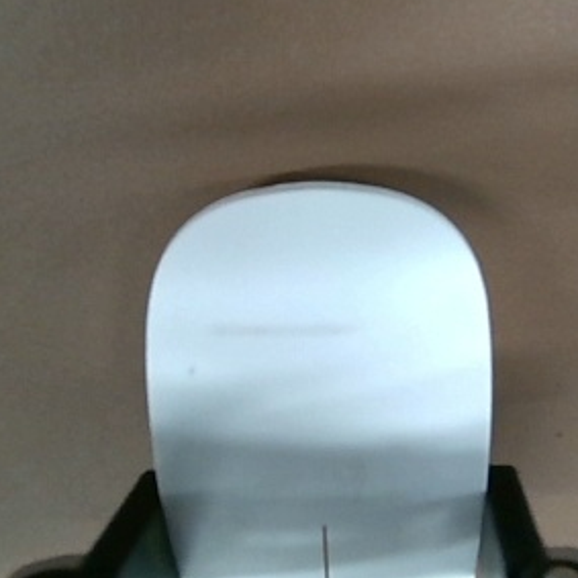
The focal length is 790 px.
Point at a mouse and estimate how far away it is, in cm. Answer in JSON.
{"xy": [321, 327], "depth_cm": 13.1}
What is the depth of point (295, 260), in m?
0.13
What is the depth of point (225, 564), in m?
0.14
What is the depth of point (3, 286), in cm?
14.0
